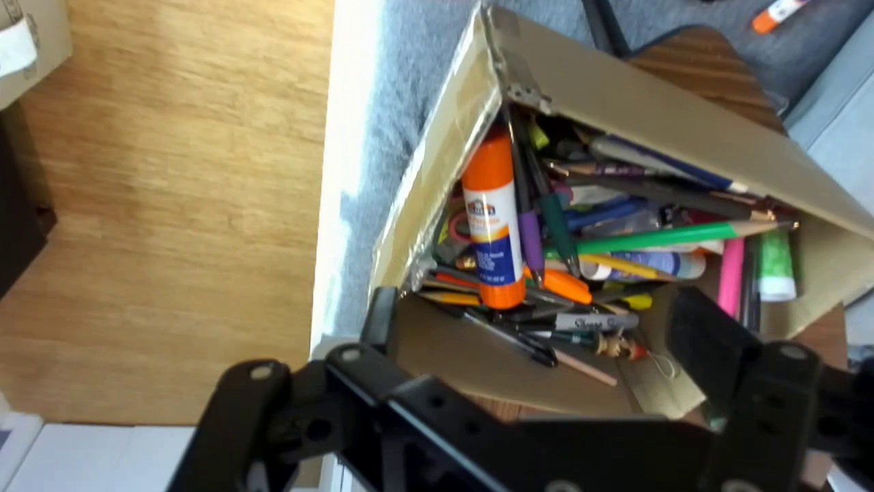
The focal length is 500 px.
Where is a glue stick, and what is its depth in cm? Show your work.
Pixel: (491, 219)
Opposite edges: (468, 224), (518, 219)
Span in the image = sqrt((518 - 468)^2 + (224 - 219)^2) = 50 px
True span ≈ 2.6 cm
Distance = focal length * true span / span in the image = 500 * 2.6 / 50 = 26.0 cm
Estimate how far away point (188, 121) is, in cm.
134.2
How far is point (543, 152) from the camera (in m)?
0.275
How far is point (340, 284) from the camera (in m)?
1.154
